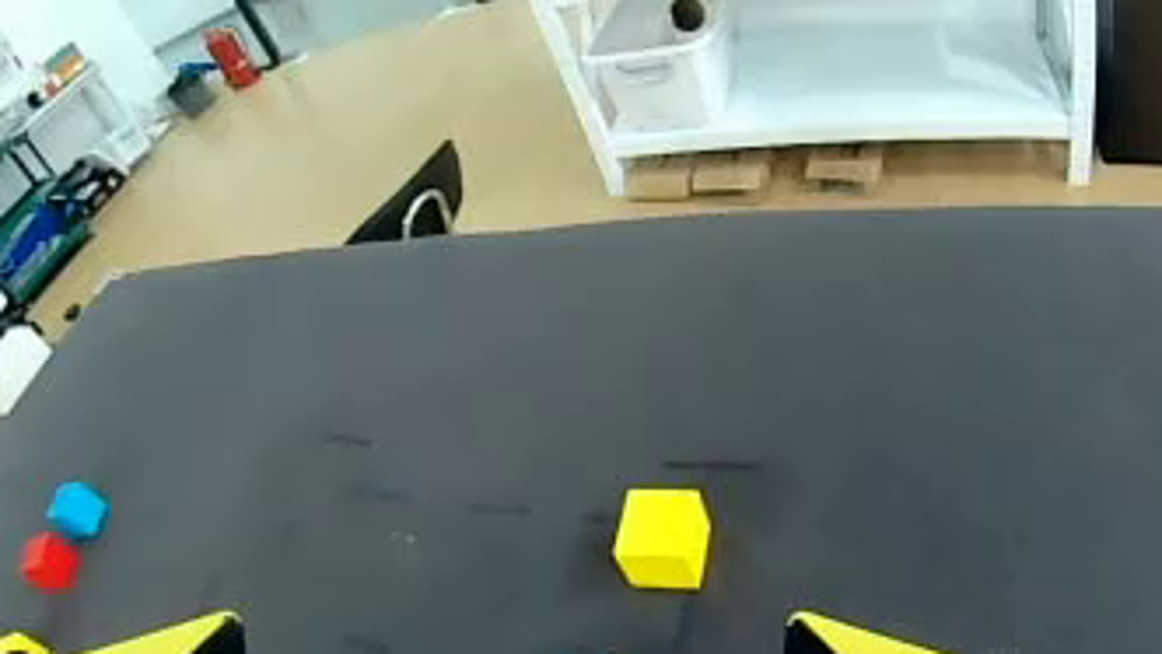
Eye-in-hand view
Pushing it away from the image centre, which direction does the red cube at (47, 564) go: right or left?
Left.

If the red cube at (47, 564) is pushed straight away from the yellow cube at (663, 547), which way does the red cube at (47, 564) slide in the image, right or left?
Left.

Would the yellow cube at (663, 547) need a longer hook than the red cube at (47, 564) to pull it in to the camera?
No.

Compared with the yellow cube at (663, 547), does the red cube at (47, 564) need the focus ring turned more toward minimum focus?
No.

